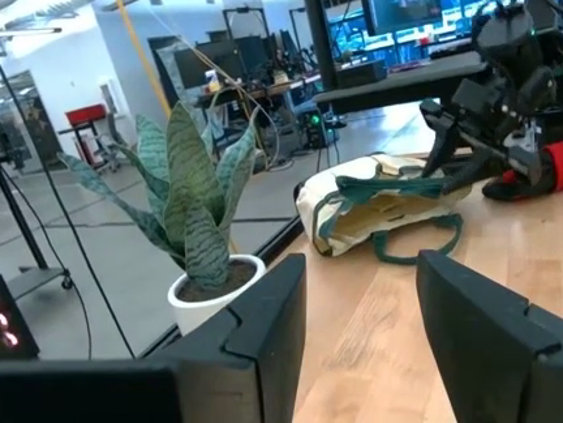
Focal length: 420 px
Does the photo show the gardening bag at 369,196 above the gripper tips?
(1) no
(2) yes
(2) yes
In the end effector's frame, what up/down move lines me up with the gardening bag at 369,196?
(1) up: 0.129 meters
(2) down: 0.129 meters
(2) down: 0.129 meters
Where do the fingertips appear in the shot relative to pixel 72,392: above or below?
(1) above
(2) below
(1) above
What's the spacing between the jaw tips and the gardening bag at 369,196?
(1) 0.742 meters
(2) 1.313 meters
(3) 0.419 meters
(3) 0.419 meters
